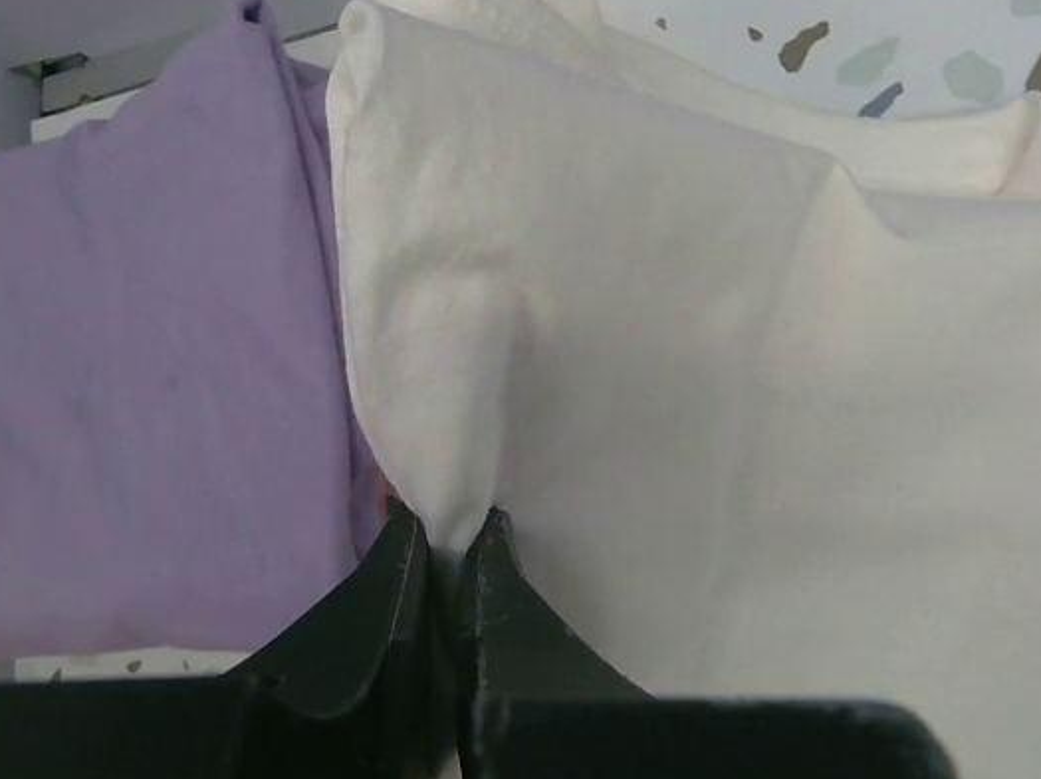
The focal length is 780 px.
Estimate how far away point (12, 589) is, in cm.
33.3
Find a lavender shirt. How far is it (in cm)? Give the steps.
Position in the image: (125, 387)
Edges: (95, 121), (164, 646)
Apparent size = √((164 − 95)² + (646 − 121)²) = 530 px
True size ≈ 22.5 cm
Depth = focal length × true size ÷ apparent size = 780 × 22.5 ÷ 530 = 33.1 cm
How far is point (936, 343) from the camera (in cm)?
20.0
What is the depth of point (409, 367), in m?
0.133
